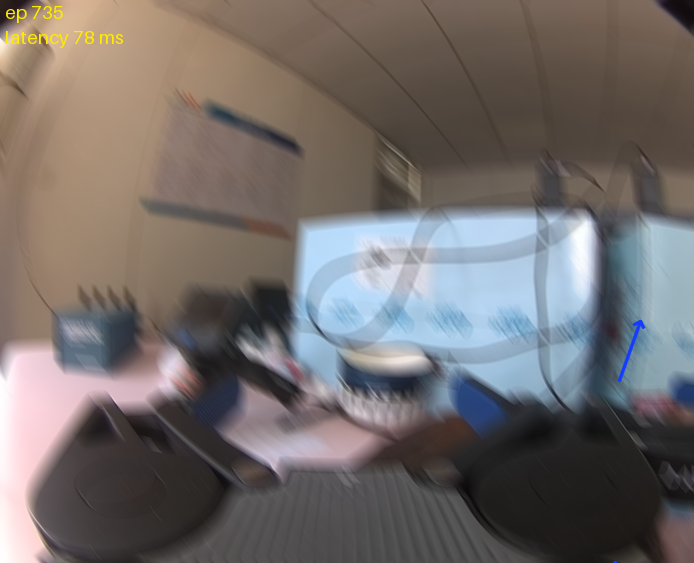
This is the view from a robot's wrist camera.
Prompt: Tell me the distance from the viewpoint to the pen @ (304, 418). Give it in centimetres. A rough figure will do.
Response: 36 cm

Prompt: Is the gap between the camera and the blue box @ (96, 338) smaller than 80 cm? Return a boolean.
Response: true

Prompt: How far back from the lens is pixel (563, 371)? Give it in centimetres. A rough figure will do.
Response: 31 cm

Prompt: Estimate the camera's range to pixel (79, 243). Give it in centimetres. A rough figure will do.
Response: 116 cm

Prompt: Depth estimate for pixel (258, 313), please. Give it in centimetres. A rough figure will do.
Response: 60 cm

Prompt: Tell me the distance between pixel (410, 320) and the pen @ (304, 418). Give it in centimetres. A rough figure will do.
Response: 19 cm

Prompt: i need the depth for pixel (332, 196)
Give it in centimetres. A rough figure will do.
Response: 269 cm

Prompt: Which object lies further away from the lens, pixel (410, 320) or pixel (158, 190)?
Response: pixel (158, 190)

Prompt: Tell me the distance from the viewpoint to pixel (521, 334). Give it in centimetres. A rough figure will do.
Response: 34 cm

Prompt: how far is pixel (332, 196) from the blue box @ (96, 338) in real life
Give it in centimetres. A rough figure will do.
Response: 249 cm

